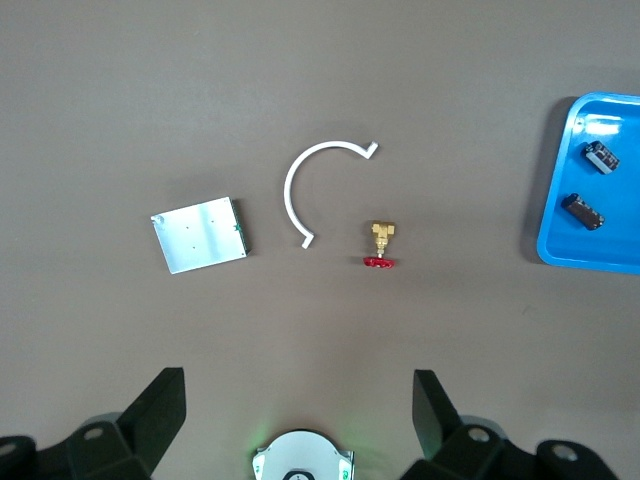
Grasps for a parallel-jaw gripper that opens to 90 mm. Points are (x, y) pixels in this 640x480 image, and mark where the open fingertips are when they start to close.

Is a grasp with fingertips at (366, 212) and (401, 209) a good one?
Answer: No

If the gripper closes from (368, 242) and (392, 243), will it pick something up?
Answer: Yes

